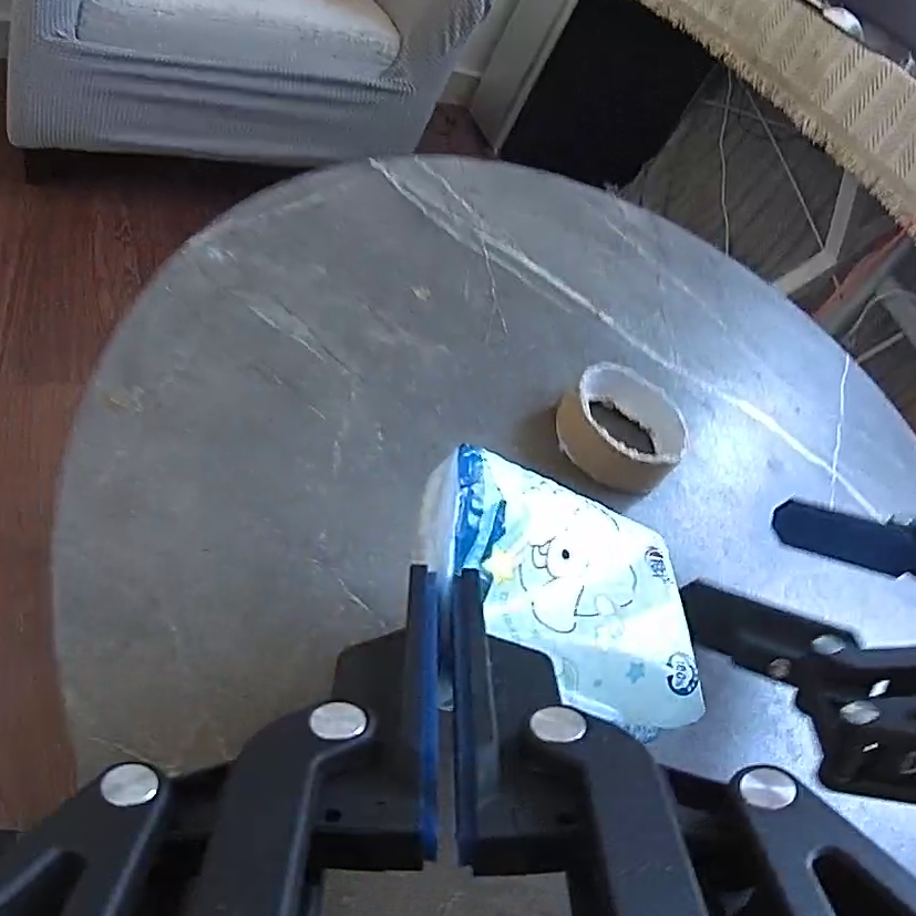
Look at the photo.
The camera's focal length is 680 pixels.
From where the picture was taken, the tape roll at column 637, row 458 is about 23.2 cm away.
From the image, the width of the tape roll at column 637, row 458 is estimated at 4.7 cm.
